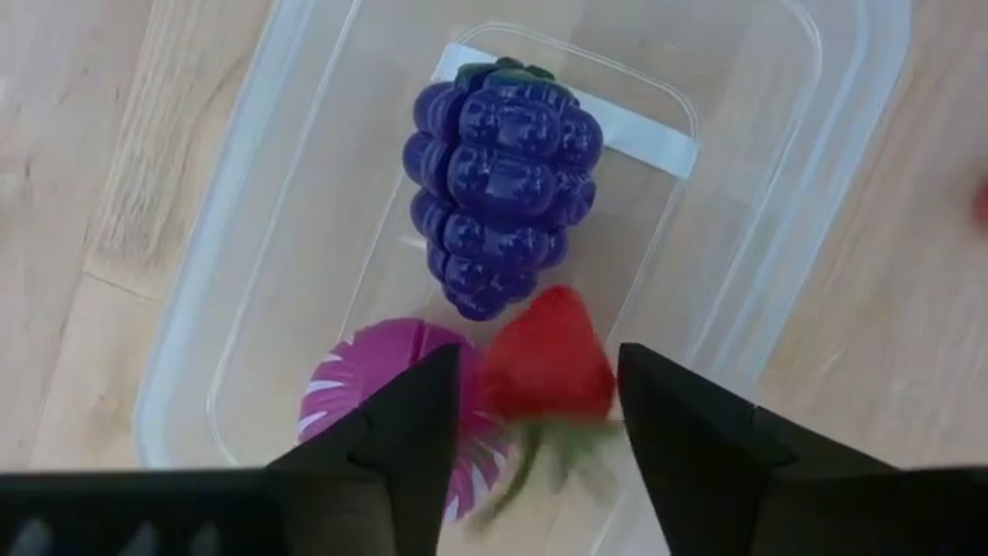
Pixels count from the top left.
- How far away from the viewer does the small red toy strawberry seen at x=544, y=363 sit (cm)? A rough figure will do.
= 12
